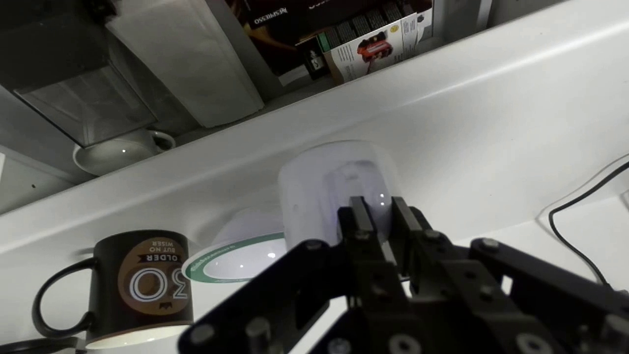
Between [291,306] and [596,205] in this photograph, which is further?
[596,205]

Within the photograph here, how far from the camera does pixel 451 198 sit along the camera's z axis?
0.45 m

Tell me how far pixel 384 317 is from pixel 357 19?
0.38 metres

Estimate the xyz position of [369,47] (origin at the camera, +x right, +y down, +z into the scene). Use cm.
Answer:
(7.1, -15.2, 39.8)

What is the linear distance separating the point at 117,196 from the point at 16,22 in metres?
0.15

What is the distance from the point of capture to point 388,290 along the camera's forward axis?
0.09 m

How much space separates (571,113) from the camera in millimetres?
301

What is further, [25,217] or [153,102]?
[153,102]

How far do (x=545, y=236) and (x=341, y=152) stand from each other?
0.69 m

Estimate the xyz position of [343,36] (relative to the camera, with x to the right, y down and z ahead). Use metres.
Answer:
(0.039, -0.161, 0.386)

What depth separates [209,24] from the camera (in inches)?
13.44

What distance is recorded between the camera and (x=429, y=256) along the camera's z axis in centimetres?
11.2

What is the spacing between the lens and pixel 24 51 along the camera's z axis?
0.869ft

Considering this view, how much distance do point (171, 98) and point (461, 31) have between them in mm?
366

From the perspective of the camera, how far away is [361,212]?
0.15 meters

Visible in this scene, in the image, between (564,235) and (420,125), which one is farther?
(564,235)

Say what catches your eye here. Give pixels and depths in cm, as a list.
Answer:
- white mug (309,196): 18.3 cm

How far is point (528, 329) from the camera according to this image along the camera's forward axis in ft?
0.24
